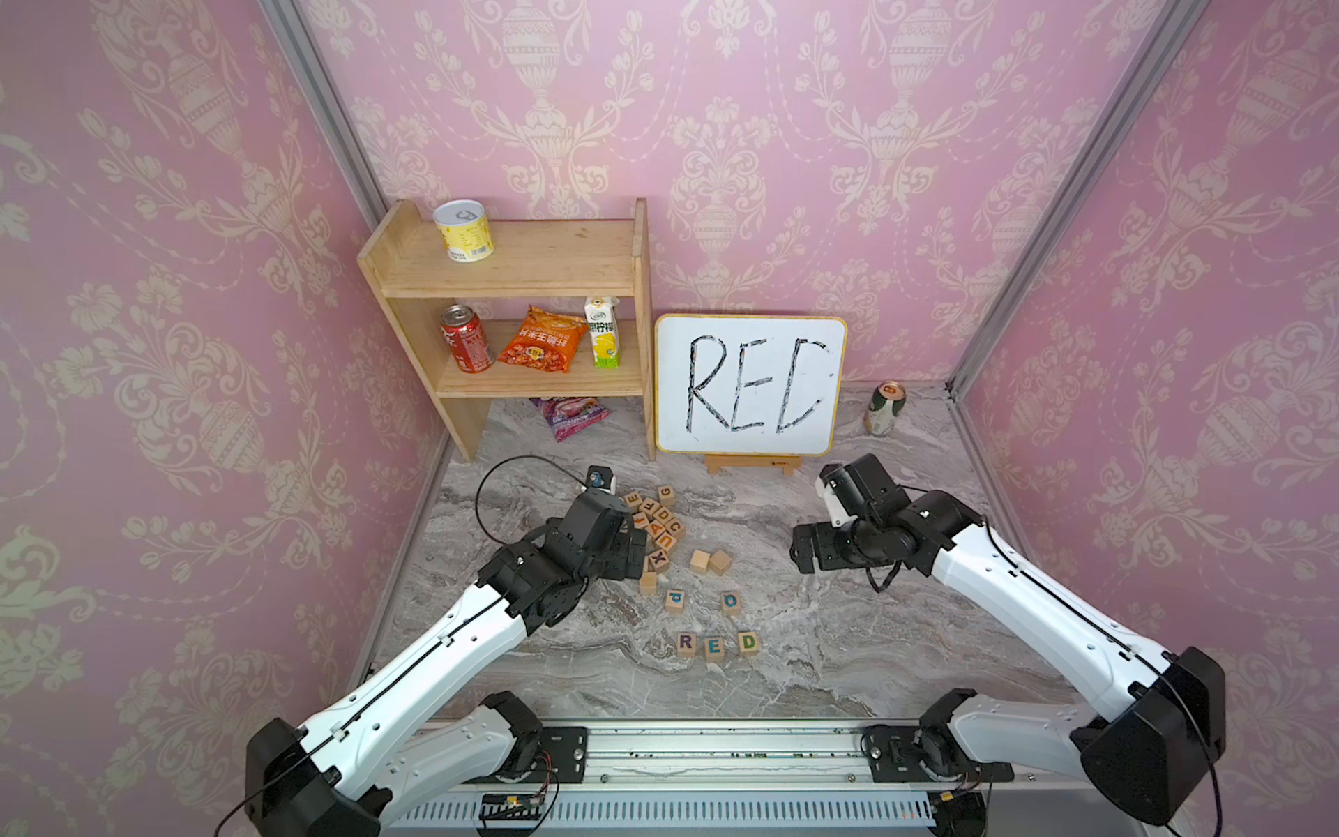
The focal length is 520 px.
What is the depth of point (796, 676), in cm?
82.4
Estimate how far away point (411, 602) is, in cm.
90.5
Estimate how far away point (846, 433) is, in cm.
114.4
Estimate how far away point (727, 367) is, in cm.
96.4
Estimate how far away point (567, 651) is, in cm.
85.2
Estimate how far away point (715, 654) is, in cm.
82.4
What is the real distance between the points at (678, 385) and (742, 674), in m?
0.514
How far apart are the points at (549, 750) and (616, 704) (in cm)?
11.2
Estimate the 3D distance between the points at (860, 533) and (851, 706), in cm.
33.4
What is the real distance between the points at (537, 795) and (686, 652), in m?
0.282
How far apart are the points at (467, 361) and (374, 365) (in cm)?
17.0
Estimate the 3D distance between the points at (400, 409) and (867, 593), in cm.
94.4
